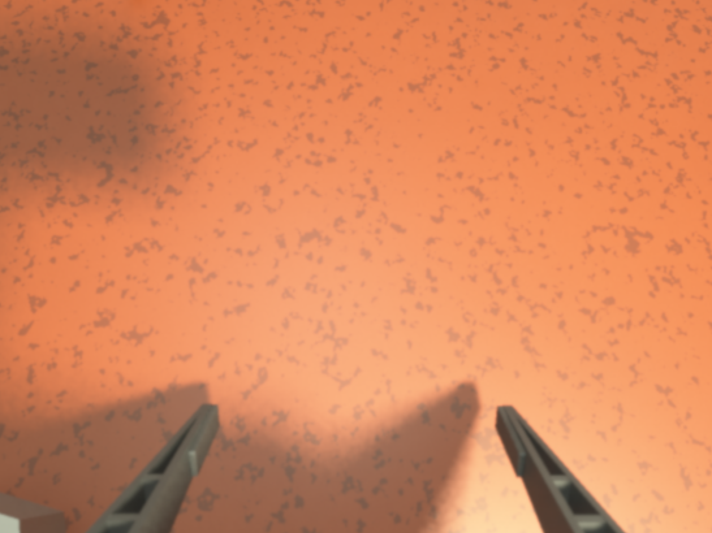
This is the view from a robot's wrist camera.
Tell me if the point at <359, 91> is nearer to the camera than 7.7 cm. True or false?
false
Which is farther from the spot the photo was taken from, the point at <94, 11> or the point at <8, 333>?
point at <94, 11>
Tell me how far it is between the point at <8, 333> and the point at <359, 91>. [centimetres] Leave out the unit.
13.4
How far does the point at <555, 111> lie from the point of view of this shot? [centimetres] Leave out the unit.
18.3
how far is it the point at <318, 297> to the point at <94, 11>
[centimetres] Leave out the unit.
13.8
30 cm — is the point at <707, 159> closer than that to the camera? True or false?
true
